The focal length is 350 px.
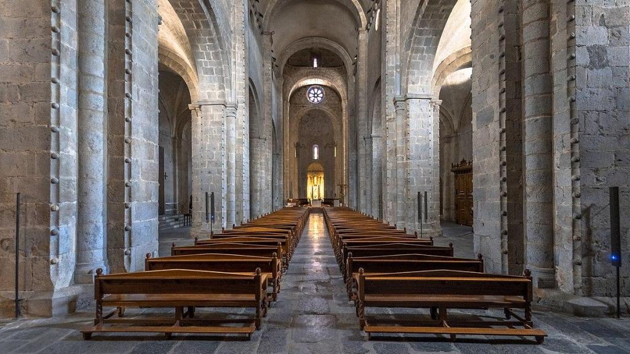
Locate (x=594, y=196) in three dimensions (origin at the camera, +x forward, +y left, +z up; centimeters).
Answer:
(429, -338, -24)

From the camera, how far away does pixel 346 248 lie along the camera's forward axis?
504cm

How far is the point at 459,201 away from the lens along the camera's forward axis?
17.1m

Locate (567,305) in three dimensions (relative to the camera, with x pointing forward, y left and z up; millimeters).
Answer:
(4145, -2954, -1507)

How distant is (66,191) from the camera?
14.1 feet

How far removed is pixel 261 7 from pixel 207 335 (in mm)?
18547

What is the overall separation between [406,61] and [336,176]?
2372 cm

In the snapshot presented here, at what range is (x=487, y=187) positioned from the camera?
17.8 feet

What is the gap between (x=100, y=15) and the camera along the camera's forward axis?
4.72 meters

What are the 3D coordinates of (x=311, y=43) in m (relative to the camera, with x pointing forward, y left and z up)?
(26.05, 0.29, 9.83)

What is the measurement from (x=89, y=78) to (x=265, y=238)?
3.49 m

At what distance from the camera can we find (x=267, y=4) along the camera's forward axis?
19094 mm

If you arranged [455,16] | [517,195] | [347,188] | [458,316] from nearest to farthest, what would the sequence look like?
1. [458,316]
2. [517,195]
3. [455,16]
4. [347,188]

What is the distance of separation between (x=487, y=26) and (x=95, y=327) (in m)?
6.35

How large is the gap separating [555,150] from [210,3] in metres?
8.96

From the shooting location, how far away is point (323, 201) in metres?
33.4

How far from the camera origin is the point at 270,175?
2020 cm

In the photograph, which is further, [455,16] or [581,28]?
[455,16]

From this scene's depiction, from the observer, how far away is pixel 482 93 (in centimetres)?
558

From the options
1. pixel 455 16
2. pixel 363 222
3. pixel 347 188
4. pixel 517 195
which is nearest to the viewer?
pixel 517 195

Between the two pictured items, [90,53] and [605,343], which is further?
[90,53]

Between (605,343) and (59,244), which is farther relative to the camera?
(59,244)

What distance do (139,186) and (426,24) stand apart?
30.1 feet
